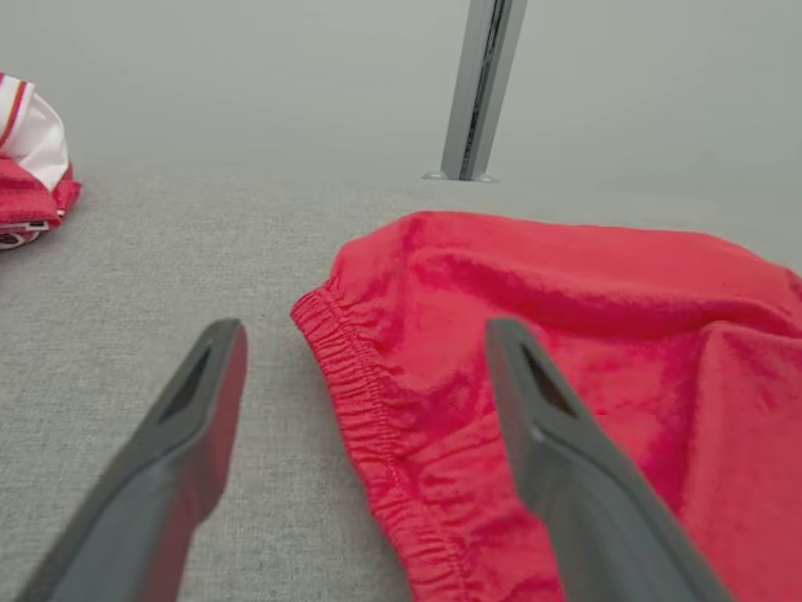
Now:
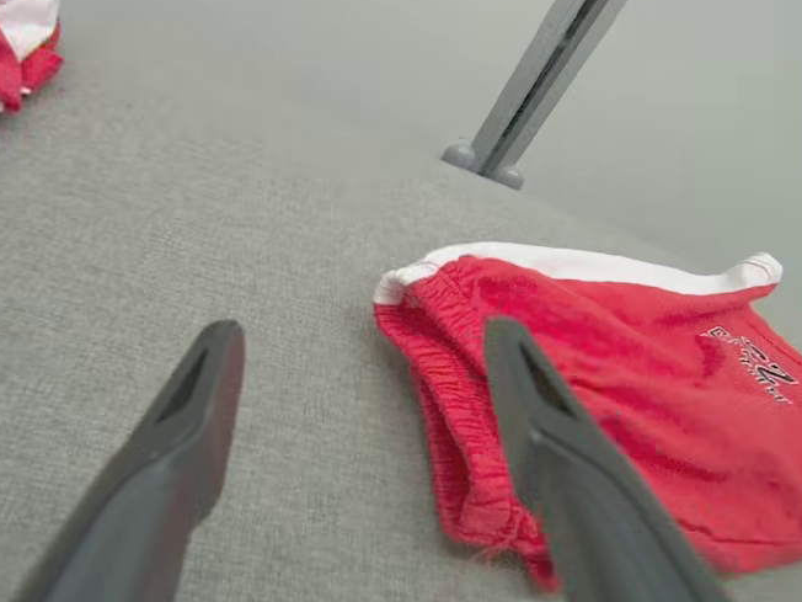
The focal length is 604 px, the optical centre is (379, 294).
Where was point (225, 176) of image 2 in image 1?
[227, 229]
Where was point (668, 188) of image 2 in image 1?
[631, 147]
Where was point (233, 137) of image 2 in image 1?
[225, 203]
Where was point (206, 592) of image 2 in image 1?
[285, 486]
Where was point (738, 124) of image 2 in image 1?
[669, 70]
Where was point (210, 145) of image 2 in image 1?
[209, 213]
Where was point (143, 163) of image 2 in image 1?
[161, 237]
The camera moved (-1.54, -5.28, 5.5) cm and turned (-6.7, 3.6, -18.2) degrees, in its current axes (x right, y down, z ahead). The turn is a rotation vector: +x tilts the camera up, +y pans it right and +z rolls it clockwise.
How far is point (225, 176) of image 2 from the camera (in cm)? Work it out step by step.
Same point in image 1: (227, 229)
Lens distortion: small
With the camera's turn undone = (227, 229) rotated by (6.7, -3.6, 18.2) degrees = (223, 103)
Shift in y = 103 - 176 = -73 px
Pixels from centre = 103 - 294 = -191 px
Depth = (focal length * move down - pixels from centre * move ahead) / shift = (604 * (-5.28) - (-191) * 5.5) / (-73) = (-3189.12 - (-1050.5)) / (-73) = -2138.62 / (-73) = 29.3 cm
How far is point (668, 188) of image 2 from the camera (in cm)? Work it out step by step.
Same point in image 1: (631, 147)
Lens distortion: small
With the camera's turn undone = (631, 147) rotated by (6.7, -3.6, 18.2) degrees = (638, 158)
Shift in x = 638 - 668 = -30 px
Pixels from centre = 638 - 379 = 259 px
Depth = (focal length * move right - pixels from centre * move ahead) / shift = (604 * (-1.54) - 259 * 5.5) / (-30) = (-930.16 - 1424.5) / (-30) = -2354.66 / (-30) = 78.5 cm
